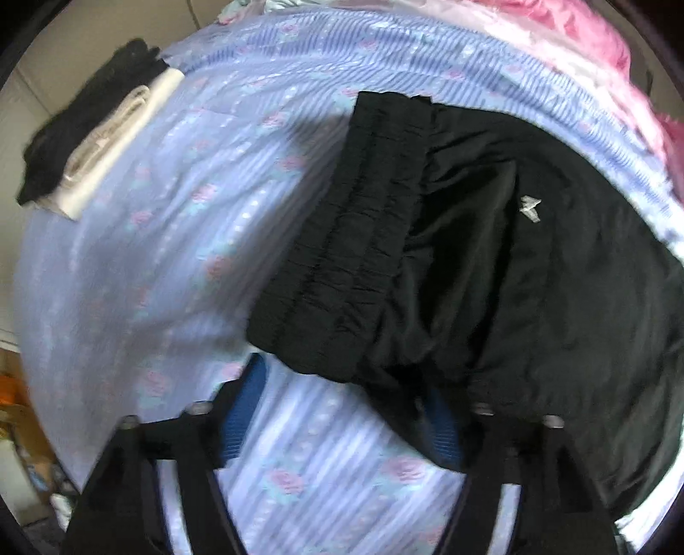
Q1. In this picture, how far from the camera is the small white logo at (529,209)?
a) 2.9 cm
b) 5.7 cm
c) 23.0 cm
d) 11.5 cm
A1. d) 11.5 cm

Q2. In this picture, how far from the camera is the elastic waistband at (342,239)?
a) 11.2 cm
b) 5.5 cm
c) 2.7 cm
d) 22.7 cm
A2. a) 11.2 cm

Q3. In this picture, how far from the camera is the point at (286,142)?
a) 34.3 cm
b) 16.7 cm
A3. b) 16.7 cm

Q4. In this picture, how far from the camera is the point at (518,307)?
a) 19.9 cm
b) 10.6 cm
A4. b) 10.6 cm

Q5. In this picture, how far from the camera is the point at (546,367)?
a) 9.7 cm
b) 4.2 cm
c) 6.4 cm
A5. a) 9.7 cm

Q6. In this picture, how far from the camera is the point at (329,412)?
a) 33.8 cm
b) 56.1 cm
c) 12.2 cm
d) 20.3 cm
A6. c) 12.2 cm

